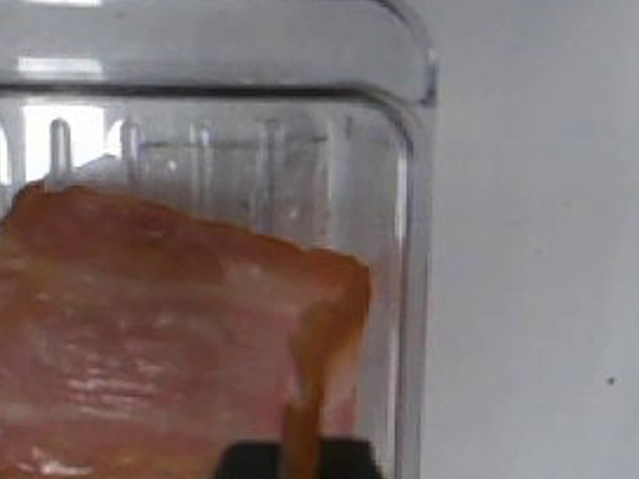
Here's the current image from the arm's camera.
Prompt: Can you tell if the surface at column 38, row 466 is more than 0.28 metres away from the camera?
Response: No

Prompt: Give me the depth of the surface at column 41, row 156. Reply in plain English.
Response: Somewhere near 0.18 metres.

Prompt: how far apart the surface at column 320, row 22 and the surface at column 52, row 97
Reply in plain English.
Response: roughly 0.04 metres

Prompt: does the surface at column 581, row 405 exceed 0.4 metres in distance from the camera
Response: No

